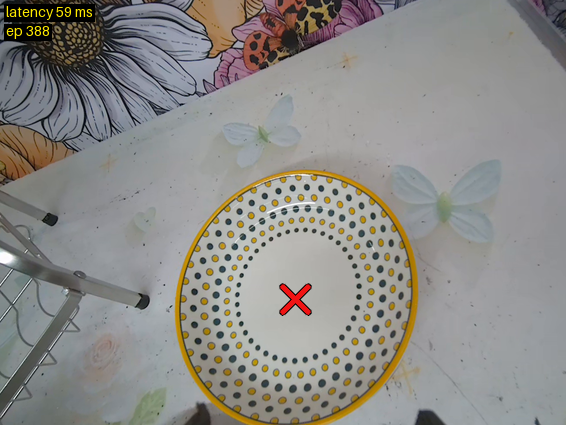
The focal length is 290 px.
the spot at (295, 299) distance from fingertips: 18.4 centimetres
